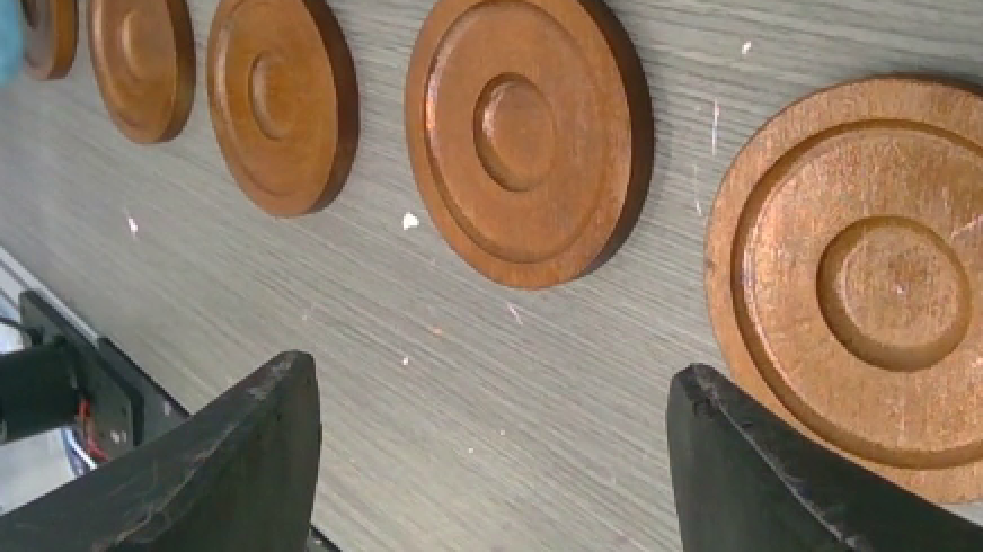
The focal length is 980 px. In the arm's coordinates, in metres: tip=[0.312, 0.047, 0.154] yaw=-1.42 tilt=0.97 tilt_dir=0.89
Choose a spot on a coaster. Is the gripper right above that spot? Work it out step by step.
Coaster: pixel (918, 248)
Going straight down, the gripper lands at: (888, 247)
Gap right in the image: about 0.008 m
Gap up in the image: about 0.001 m
Image right, in the arm's axes = (cos(yaw), sin(yaw)) = (cos(-1.42), sin(-1.42)) = (0.150, -0.989)
Image up, in the arm's axes = (-sin(yaw), cos(yaw)) = (0.989, 0.150)
Move = gap right * image right + gap up * image up = 0.008 * (0.150, -0.989) + 0.001 * (0.989, 0.150) = (0.002, -0.008) m
New position = tip + move = (0.312, 0.047) + (0.002, -0.008) = (0.314, 0.039) m
Length of the move = sqrt(0.002^2 + (-0.008)^2) = 0.008 m
Lined up (within 0.02 m)? 0.008 < 0.02, so yes
